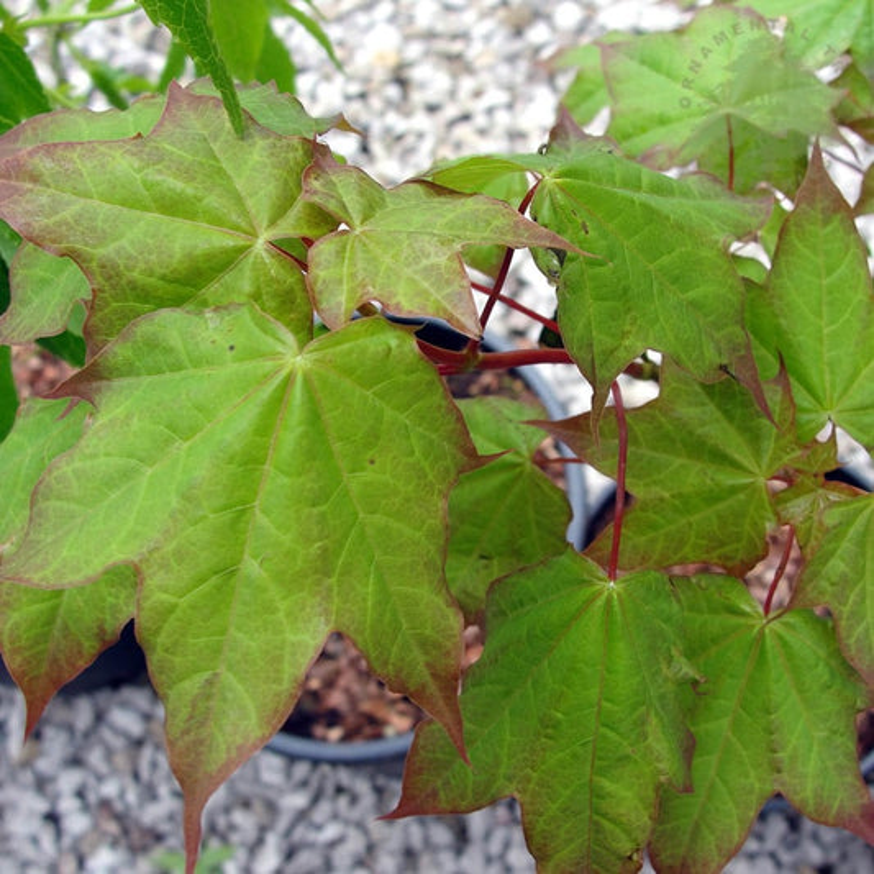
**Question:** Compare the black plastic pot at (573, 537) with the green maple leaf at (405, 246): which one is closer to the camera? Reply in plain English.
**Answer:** In the depth comparison of the black plastic pot at (573, 537) and the green maple leaf at (405, 246), the closer one is the green maple leaf.

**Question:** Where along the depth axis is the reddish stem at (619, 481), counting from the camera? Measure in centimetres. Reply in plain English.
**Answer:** The z-distance from the camera to the reddish stem at (619, 481) is 47.2 centimetres.

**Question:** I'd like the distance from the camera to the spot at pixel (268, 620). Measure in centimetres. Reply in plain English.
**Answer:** From the viewpoint of this photo, the spot at pixel (268, 620) is 42.8 centimetres away.

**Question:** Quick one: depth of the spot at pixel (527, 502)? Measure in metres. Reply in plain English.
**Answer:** The distance between the lens and the spot at pixel (527, 502) is 0.557 metres.

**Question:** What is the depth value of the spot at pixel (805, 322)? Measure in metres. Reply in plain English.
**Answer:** The estimated depth of the spot at pixel (805, 322) from the camera is 0.495 metres.

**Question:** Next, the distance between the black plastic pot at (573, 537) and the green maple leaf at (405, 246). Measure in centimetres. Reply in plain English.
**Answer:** The estimated distance from the green maple leaf at (405, 246) to the black plastic pot at (573, 537) is 37.0 centimetres.

